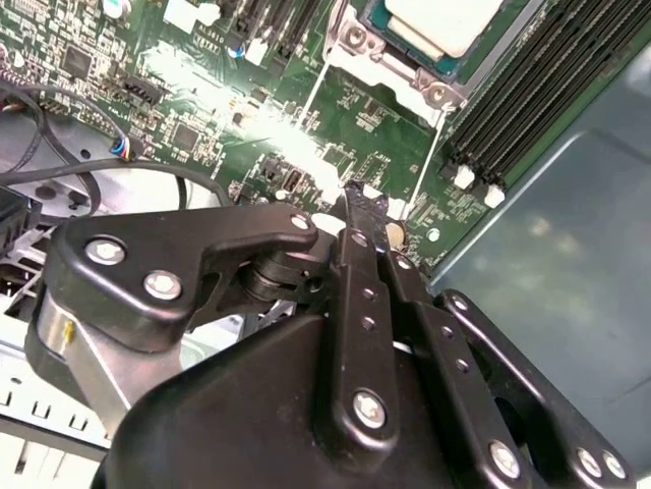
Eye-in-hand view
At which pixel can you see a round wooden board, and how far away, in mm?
I can't tell, because I don't see any round wooden board.
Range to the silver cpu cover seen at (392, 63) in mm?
~182 mm.
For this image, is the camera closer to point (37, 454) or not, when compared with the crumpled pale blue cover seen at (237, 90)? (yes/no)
I can't see the crumpled pale blue cover here.
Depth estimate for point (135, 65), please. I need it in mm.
~191 mm.
